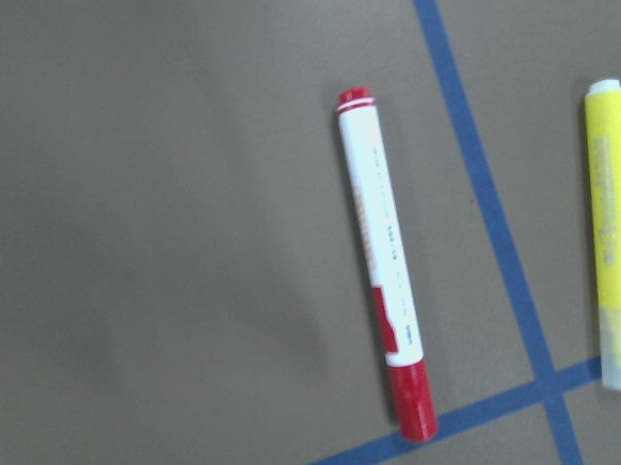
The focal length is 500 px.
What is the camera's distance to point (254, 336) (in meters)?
0.200

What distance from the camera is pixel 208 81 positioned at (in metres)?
0.198

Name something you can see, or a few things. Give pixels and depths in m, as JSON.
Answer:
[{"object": "whole marker", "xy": [387, 279], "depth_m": 0.197}]

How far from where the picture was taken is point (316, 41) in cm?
20.3

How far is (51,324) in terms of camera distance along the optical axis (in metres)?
0.194

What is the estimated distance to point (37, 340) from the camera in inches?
7.60

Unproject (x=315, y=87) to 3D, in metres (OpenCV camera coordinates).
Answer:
(0.002, -0.059, 0.203)

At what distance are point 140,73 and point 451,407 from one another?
0.187m

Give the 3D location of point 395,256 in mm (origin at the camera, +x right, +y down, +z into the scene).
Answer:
(34, 10, 197)

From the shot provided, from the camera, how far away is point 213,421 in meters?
0.198

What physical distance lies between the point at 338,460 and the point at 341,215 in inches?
3.95

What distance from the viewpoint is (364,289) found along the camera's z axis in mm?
204

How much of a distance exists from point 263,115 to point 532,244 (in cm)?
12.7

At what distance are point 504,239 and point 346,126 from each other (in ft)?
0.273

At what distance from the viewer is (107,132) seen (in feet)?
0.638
